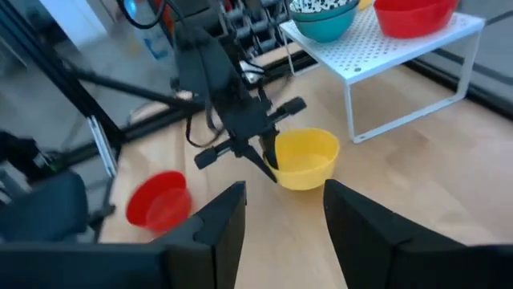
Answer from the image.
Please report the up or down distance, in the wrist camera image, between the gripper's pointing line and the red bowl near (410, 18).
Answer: Up by 0.097 m.
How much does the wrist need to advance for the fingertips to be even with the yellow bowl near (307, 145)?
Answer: Approx. 0.306 m.
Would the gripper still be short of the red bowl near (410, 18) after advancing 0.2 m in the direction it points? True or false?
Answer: True.
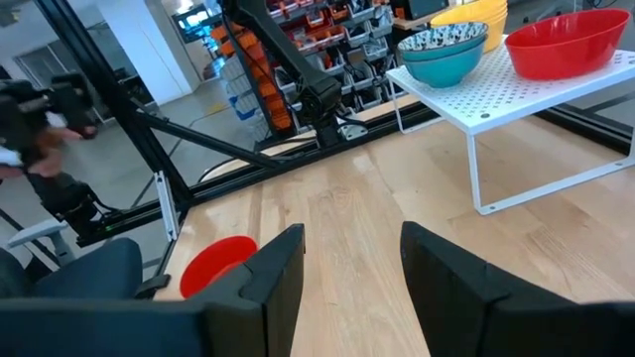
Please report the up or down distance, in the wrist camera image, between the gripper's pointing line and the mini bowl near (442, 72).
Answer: Up by 0.040 m.
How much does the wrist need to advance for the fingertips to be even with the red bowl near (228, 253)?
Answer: Approx. 0.333 m.
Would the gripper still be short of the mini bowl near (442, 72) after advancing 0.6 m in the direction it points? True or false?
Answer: False.
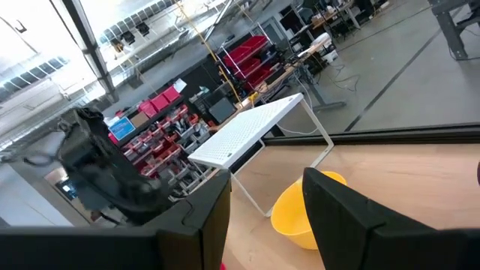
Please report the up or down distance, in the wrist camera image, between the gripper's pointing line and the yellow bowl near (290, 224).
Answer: Down by 0.201 m.
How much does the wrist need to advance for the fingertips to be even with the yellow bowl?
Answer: Approx. 0.205 m.
